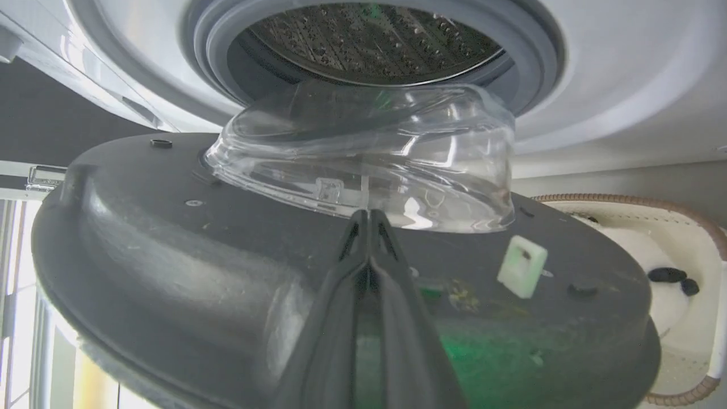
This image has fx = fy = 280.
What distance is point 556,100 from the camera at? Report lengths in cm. 25.2 centimetres.
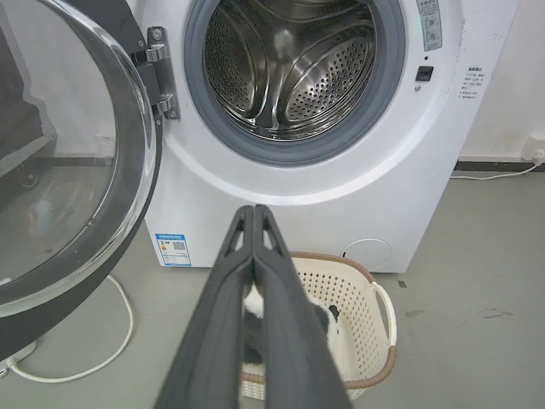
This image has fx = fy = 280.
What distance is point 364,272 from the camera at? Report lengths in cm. 53.6 centimetres.
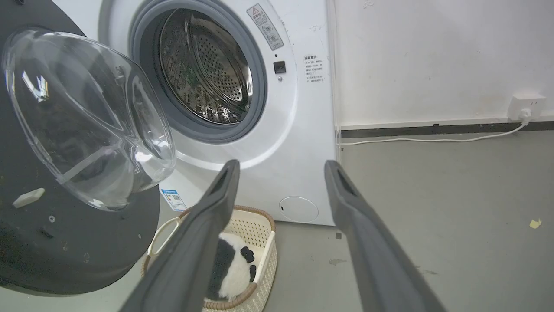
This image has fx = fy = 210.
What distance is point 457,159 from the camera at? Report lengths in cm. 78.9 centimetres.
